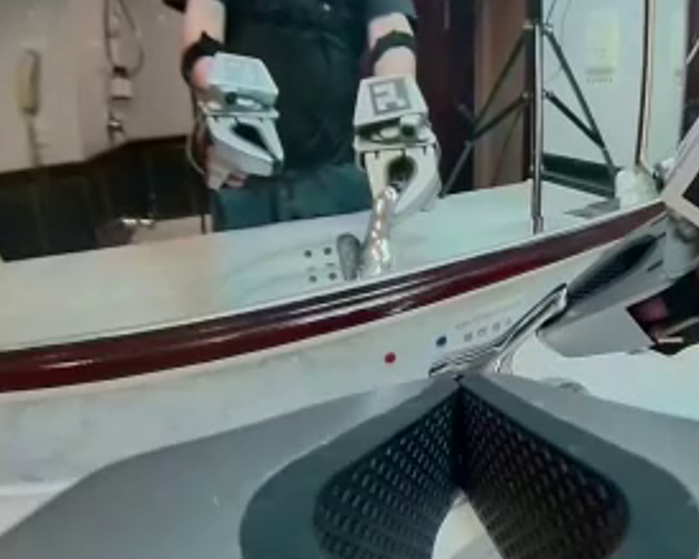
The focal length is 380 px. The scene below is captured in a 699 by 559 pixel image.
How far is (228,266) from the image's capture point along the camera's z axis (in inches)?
28.20

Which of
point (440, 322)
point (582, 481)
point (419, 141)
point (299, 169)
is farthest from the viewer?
point (299, 169)

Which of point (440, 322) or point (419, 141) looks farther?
point (419, 141)

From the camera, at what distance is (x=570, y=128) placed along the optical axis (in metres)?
0.877

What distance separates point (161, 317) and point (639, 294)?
0.585 metres

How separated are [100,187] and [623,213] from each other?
1.936m

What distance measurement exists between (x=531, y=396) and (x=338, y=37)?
836mm

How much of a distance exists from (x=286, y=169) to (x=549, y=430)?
836 mm

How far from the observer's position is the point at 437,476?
0.102m

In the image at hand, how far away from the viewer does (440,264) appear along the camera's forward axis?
34.5cm

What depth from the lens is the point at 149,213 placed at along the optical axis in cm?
210.6

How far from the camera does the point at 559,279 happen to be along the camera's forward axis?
1.291 ft

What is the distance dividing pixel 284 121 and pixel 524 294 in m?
0.622

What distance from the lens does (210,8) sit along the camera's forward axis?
2.134 ft

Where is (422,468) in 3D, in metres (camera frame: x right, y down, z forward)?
(0.016, 0.049, 0.096)

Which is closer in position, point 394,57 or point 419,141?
point 419,141

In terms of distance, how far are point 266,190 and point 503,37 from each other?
1.298m

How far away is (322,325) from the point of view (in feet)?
1.046

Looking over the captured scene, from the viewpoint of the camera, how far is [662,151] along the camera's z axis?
64.8 cm

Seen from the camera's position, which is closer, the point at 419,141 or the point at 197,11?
the point at 419,141

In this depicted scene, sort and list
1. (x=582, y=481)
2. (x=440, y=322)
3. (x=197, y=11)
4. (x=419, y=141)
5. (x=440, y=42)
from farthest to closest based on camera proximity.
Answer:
(x=440, y=42) > (x=197, y=11) > (x=419, y=141) > (x=440, y=322) > (x=582, y=481)

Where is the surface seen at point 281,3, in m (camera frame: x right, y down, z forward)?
(-0.167, -0.540, 0.662)

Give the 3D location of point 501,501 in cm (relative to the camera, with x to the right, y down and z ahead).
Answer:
(3.6, 6.0, 9.3)
